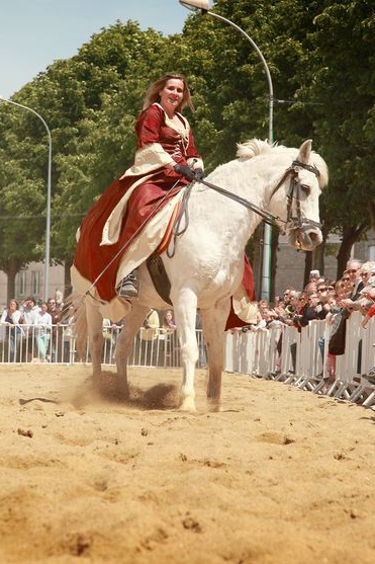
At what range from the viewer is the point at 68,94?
5493cm

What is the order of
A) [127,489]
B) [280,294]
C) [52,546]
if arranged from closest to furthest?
[52,546] → [127,489] → [280,294]

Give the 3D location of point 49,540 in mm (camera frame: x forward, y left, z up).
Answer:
(4189, 539, -1004)

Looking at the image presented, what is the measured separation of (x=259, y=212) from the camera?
1012cm

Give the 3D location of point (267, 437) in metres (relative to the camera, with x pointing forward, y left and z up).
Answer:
(7.65, -0.57, -1.12)

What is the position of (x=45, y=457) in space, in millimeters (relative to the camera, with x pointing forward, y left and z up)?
(5984, 790, -976)

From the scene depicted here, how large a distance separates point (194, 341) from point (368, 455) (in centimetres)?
323

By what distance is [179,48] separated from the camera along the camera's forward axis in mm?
41636

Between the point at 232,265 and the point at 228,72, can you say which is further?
the point at 228,72

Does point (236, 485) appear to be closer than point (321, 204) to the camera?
Yes

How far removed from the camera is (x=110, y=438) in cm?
717

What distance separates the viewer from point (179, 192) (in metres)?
10.5

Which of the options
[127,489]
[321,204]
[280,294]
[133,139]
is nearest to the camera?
[127,489]

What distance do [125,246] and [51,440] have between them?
12.8 ft

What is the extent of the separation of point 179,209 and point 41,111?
46.9 meters

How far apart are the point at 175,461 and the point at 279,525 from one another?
1.65m

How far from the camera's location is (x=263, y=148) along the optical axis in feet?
35.0

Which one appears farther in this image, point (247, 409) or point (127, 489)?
point (247, 409)

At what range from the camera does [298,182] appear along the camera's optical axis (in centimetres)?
1009

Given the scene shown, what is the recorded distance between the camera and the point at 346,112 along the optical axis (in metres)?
30.0

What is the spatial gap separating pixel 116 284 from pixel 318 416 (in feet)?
7.85

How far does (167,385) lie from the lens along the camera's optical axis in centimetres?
1380

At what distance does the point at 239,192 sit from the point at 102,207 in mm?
1900
